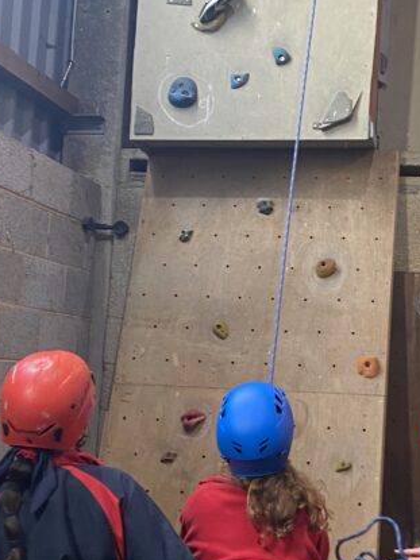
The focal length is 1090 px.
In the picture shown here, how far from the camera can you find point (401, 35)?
4.59 metres

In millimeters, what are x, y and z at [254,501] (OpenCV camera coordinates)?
(96, 471, 2342)

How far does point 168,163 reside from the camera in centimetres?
461

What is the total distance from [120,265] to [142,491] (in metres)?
2.58

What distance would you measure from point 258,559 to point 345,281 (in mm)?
2066

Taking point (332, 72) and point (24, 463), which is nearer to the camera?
point (24, 463)

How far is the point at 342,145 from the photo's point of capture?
170 inches

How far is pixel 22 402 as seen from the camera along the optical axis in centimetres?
219

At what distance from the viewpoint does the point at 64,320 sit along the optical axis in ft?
14.8

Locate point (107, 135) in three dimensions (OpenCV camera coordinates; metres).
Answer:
(-0.45, -0.64, 4.85)

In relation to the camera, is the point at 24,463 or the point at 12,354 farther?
the point at 12,354

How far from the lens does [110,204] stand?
4809 mm

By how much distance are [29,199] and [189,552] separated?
2.23m

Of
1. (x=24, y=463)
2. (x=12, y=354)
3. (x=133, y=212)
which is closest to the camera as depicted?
(x=24, y=463)

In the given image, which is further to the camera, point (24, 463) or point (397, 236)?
point (397, 236)

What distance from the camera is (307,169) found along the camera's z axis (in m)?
4.45

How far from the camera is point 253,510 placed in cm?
234

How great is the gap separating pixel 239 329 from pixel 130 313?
0.47 metres

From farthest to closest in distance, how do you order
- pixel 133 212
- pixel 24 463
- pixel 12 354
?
pixel 133 212
pixel 12 354
pixel 24 463

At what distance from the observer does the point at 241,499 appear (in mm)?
2390

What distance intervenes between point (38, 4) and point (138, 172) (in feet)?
2.71

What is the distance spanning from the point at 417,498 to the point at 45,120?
7.24 ft

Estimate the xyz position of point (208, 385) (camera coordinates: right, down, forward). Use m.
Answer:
(0.00, 0.41, 4.28)
